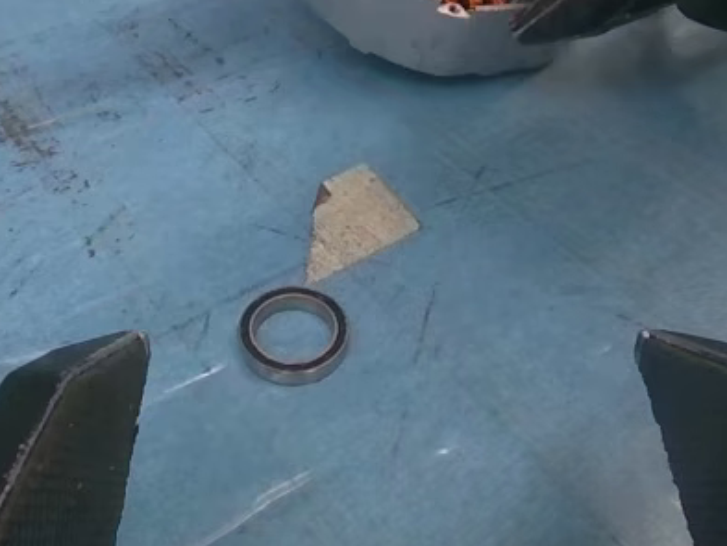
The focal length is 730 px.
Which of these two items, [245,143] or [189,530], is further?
[245,143]

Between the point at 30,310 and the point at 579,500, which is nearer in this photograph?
the point at 579,500

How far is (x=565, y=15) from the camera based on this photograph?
170mm

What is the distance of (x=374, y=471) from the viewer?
12.0cm

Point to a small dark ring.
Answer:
(293,334)

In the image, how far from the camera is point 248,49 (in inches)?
8.09

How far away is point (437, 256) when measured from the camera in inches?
6.06

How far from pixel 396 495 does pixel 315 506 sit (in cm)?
1.3

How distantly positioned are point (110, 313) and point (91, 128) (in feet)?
0.203

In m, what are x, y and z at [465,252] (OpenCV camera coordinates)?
(0.021, -0.004, 0.155)

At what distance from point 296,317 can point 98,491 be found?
65mm

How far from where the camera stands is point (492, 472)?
0.120 meters

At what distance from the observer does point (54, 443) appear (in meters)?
0.069

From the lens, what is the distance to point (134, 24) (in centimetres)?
21.2

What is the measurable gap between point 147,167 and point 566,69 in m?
0.115

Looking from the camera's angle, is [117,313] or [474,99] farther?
[474,99]

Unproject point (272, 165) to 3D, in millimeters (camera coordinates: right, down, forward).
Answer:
(-21, -25, 172)

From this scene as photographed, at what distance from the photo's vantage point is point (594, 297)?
148 millimetres
